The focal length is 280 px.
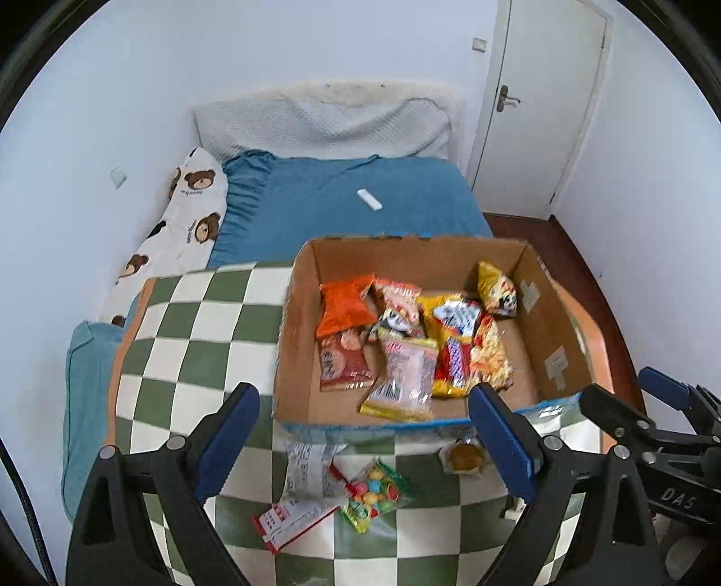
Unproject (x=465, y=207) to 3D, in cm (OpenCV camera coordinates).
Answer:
(46.5, -44.5, 114.2)

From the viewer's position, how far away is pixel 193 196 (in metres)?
1.008

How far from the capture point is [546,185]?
164.2cm

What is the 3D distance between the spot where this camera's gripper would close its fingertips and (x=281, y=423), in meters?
0.130

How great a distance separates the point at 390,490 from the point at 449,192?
1.263 metres

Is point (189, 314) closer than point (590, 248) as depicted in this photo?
Yes

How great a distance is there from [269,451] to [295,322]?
166 millimetres

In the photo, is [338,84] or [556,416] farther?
[338,84]

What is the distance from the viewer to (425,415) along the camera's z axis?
11.41 inches

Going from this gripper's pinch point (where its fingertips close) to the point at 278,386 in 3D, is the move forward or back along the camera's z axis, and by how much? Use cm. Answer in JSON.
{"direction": "forward", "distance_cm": 10.8}

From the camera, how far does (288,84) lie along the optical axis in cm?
108.6

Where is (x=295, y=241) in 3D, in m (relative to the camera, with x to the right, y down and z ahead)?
(-0.258, -0.243, 1.017)

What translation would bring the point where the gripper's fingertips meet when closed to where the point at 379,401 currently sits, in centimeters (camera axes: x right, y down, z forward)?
(1.8, 7.1, 15.9)

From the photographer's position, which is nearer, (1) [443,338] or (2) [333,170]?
(1) [443,338]

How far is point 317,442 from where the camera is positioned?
0.930 feet

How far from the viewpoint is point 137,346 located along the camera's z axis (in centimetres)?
36.0

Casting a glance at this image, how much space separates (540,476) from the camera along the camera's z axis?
0.056 metres

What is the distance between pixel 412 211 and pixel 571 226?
1547 millimetres

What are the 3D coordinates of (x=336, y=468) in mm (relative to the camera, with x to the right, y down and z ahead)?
(-32, 193, 287)

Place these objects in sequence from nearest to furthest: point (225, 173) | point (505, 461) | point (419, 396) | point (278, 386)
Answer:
point (505, 461), point (278, 386), point (419, 396), point (225, 173)

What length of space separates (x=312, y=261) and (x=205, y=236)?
86.2cm

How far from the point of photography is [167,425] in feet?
0.939

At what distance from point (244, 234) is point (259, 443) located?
3.067ft

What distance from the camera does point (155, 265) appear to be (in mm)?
833

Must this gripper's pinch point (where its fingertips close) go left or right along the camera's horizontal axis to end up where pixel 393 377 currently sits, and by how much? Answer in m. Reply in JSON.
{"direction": "right", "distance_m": 0.034}

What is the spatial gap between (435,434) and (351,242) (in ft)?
0.854

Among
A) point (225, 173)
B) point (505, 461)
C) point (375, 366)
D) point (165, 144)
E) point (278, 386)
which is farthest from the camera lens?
point (225, 173)
